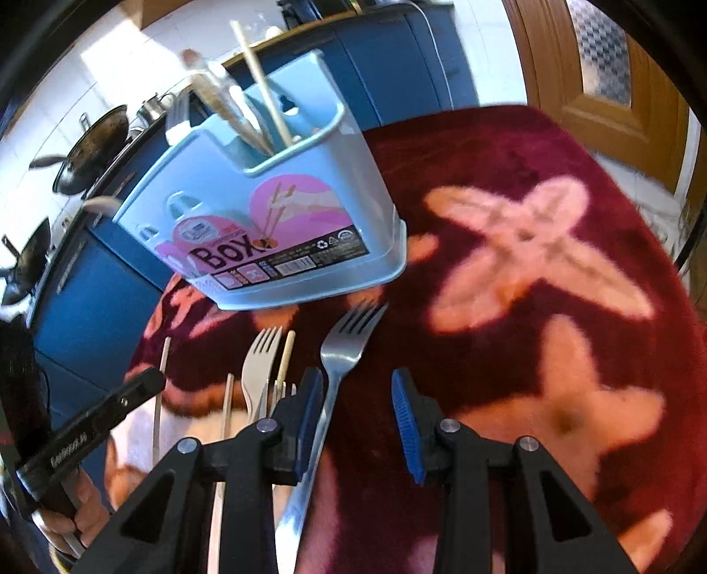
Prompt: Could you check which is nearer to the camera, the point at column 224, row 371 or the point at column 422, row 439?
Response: the point at column 422, row 439

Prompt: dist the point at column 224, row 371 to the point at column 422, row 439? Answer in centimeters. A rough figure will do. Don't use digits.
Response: sixteen centimetres

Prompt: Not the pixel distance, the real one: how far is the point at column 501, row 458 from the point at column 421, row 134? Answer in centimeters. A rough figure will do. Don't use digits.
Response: thirty-two centimetres

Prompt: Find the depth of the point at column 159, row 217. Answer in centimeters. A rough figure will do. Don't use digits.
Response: fourteen centimetres

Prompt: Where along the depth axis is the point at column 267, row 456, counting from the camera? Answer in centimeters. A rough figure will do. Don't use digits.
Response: seven centimetres

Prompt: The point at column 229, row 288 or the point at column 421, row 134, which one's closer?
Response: the point at column 229, row 288

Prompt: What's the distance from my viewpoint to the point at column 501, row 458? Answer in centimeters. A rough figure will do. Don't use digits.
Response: seven centimetres

